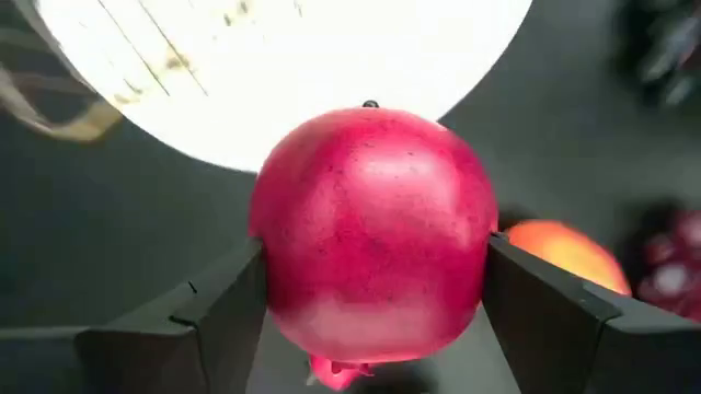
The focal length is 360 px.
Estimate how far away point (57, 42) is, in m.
0.27
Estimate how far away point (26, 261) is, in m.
0.29
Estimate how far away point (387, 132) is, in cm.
8.9
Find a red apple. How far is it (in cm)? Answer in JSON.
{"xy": [372, 236], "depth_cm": 8.2}
